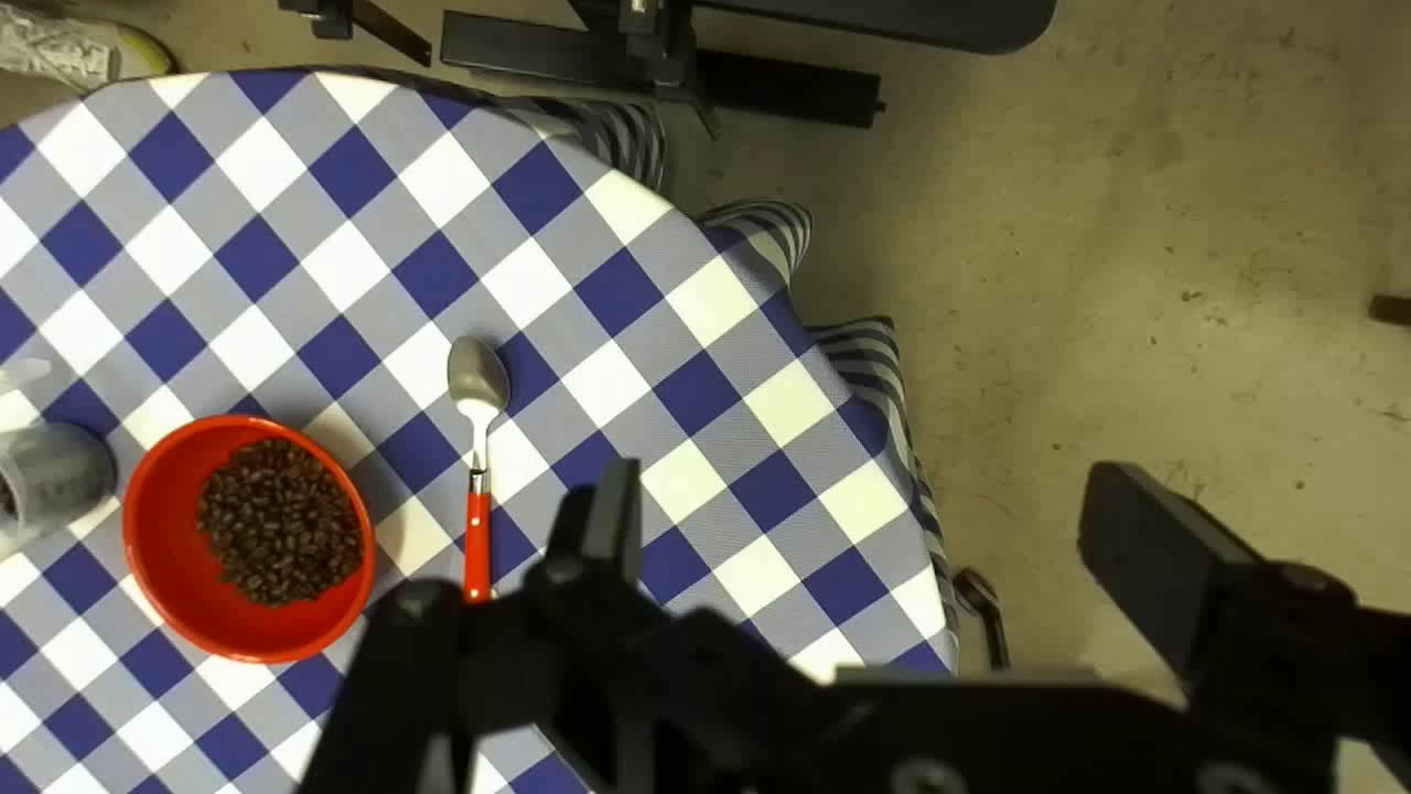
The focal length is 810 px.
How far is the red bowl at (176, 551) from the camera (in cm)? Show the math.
Actual size ~ 16.1 cm
Edges: (171, 433), (328, 646)
Apparent size = sqrt((328 - 171)**2 + (646 - 433)**2) = 265 px
Depth = focal length * actual size / apparent size = 810 * 16.1 / 265 = 49.2 cm
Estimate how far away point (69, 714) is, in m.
0.60
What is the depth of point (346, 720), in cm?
8.5
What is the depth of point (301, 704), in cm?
58.2
